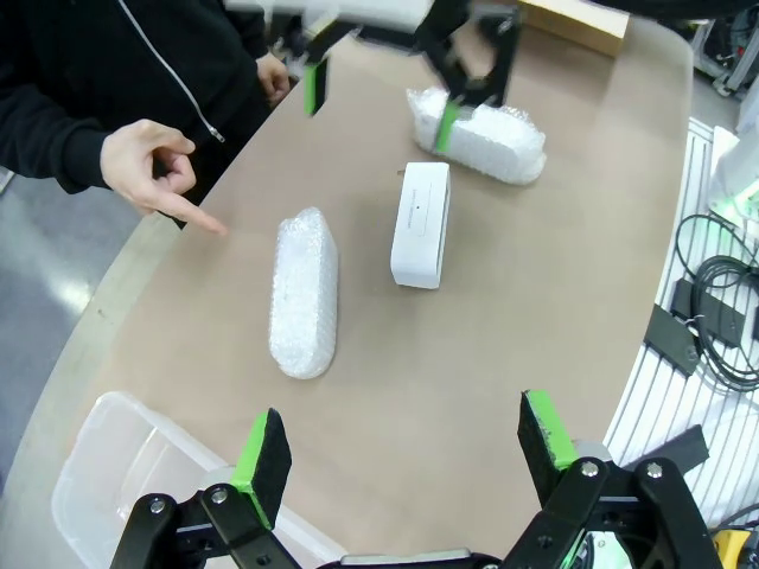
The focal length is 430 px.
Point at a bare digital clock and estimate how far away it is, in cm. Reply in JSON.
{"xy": [421, 224], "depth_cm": 43.7}
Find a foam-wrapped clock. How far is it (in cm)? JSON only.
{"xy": [305, 295], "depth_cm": 41.8}
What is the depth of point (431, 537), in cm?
39.5
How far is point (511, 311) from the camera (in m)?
0.466
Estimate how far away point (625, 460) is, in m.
0.518
